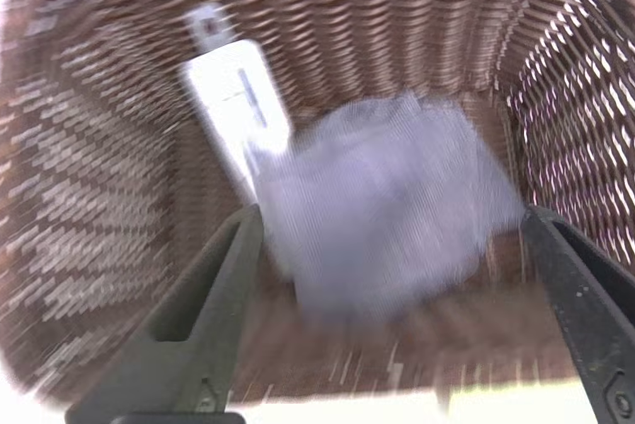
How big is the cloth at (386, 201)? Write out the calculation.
Actual span: about 16.5 cm
Edges: (275, 263), (487, 146)
Span in the image = sqrt((487 - 275)^2 + (263 - 146)^2) = 242 px
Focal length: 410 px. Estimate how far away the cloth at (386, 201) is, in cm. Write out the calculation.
Distance = focal length * actual span / span in the image = 410 * 16.5 / 242 = 28.0 cm
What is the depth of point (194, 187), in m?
0.28
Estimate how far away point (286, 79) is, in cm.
27.1
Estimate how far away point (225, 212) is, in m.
0.28
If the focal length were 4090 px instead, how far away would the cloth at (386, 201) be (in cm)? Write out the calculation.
Distance = focal length * actual span / span in the image = 4090 * 16.5 / 242 = 278.9 cm
